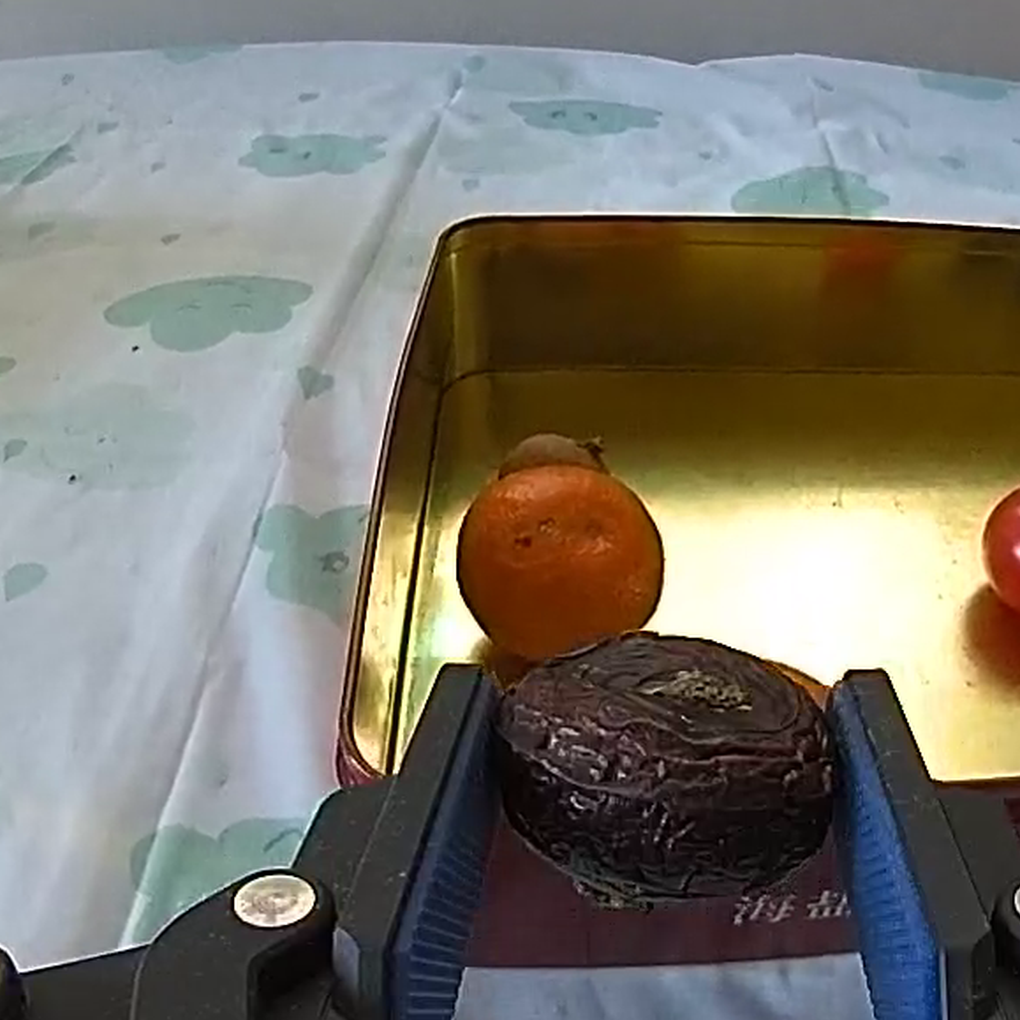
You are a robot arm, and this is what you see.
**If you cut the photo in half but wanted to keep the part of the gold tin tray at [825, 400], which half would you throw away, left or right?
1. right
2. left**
2

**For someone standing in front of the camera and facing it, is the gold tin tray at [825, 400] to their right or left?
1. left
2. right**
1

